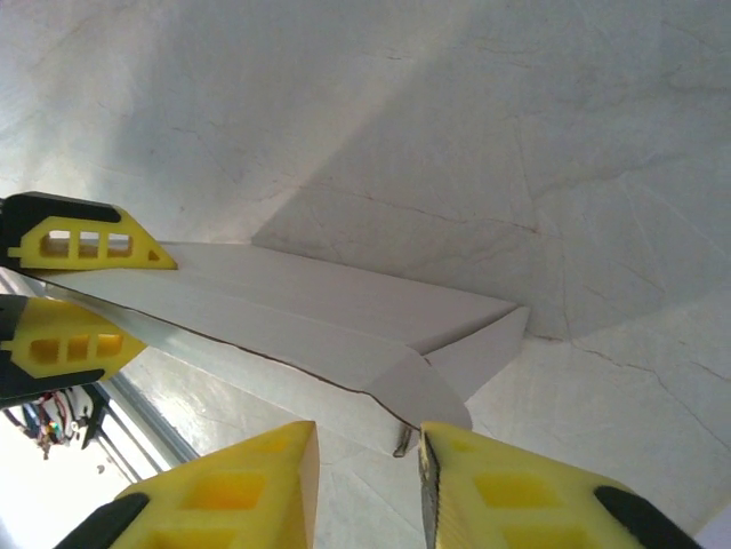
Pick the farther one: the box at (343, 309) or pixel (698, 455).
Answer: Pixel (698, 455)
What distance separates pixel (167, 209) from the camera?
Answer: ~36.8 centimetres
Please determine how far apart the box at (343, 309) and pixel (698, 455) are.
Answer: ~17.2 centimetres
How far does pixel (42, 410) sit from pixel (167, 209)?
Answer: ~30.4 centimetres
